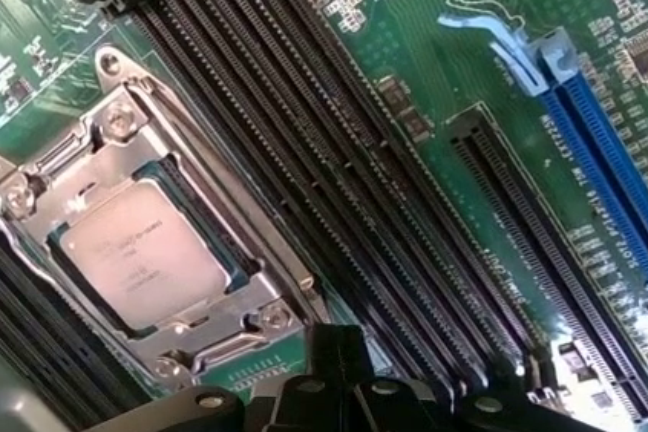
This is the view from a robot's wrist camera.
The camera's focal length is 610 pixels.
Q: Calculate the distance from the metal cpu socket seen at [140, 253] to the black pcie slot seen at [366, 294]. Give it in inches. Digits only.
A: 2.5
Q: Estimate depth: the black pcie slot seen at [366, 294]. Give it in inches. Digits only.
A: 6.4
